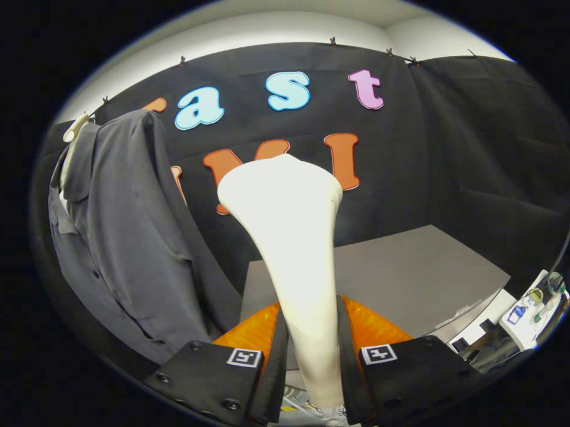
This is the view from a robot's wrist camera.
1. If I'm looking through this camera, how far away is the white garment steamer at <289, 236>?
11.2 centimetres.
2. Estimate how far from the lens pixel <320, 303> is.
10.6 centimetres.
3. Q: distance between the white garment steamer at <289, 236> and pixel <224, 228>?
90.7 centimetres.
4. What's the camera depth reading for pixel <284, 290>?
11.1 centimetres.
5. What's farther from the viewpoint: pixel <224, 228> or pixel <319, 327>?
Pixel <224, 228>.
6. hey which is further back, pixel <256, 337> or pixel <209, 335>
Pixel <209, 335>.
7. Checking: how far is pixel <307, 115> from my camera right now?
84.5 centimetres.
